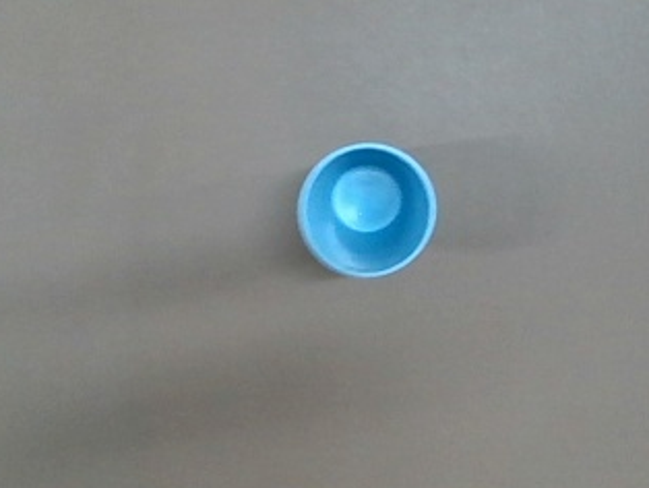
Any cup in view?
Yes

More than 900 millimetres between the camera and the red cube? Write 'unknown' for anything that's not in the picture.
unknown

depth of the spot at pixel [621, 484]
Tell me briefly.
Roughly 588 millimetres.

